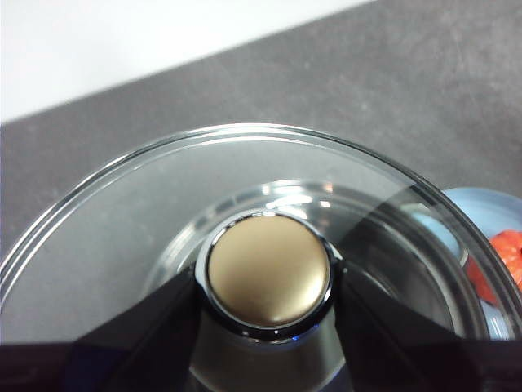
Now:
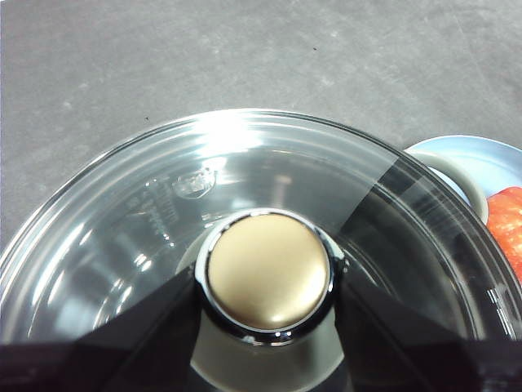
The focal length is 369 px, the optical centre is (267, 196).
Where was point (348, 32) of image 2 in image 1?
[376, 104]
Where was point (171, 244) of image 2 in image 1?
hidden
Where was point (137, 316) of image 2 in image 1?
on the gripper
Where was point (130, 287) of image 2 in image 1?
hidden
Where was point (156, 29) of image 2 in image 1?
[223, 107]
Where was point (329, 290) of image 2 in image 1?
moved
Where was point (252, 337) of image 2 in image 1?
moved
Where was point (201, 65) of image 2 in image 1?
hidden
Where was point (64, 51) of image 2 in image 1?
[155, 125]
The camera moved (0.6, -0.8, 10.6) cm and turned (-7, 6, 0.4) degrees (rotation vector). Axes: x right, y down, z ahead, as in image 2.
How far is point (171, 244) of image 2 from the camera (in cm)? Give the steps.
In image 1: hidden, so can't triangulate
Estimated depth ≈ 24.5 cm
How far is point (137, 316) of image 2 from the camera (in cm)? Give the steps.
In image 1: it moves with the camera, so can't triangulate
Estimated depth ≈ 9.1 cm
